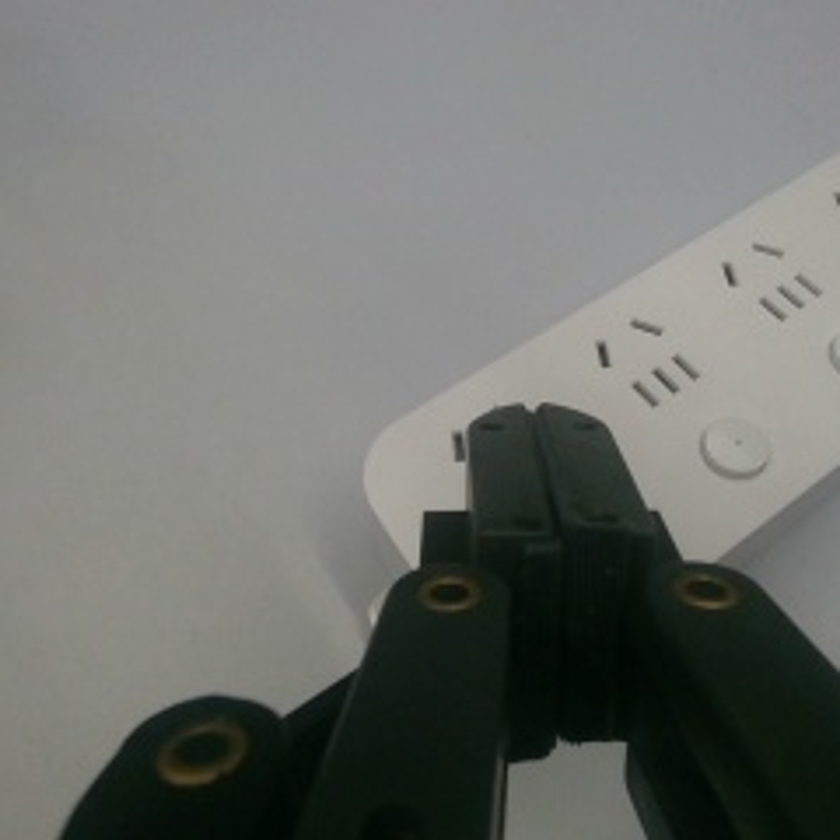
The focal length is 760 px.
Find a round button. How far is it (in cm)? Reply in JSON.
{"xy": [733, 446], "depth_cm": 16.7}
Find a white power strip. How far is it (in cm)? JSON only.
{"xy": [757, 358], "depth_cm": 17.9}
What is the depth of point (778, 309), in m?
0.186
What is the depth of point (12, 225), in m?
0.253
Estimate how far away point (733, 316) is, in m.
0.186
